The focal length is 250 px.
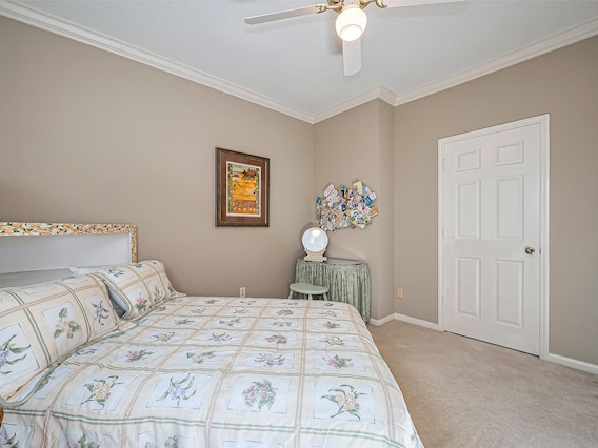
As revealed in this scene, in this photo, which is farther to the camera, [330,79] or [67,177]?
[330,79]

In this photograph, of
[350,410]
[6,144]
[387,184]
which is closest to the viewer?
[350,410]

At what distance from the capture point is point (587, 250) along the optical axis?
2071 mm

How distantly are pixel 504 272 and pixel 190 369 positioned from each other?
2.79 m

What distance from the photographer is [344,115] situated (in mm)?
3295

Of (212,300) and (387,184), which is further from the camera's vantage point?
(387,184)

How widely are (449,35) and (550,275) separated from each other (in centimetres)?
216

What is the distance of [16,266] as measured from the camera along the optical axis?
5.15ft

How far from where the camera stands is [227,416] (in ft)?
2.79

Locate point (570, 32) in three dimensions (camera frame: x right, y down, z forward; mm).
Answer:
(2130, -1516, 2091)

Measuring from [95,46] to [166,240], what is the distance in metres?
1.69

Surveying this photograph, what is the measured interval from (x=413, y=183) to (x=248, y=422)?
9.53ft

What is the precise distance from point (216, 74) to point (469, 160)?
2.74 m

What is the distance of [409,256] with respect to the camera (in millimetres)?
3078

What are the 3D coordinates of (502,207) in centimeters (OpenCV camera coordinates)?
(191, -15, 247)

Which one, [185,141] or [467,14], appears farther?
[185,141]

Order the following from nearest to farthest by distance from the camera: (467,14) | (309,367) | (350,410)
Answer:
1. (350,410)
2. (309,367)
3. (467,14)

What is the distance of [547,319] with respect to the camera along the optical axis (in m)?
2.23

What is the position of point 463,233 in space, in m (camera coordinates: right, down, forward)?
(1.70, 0.10, 2.70)

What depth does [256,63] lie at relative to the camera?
94.7 inches

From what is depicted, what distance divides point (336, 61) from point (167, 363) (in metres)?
2.70

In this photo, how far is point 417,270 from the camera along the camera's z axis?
3.01 m

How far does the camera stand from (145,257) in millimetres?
2189
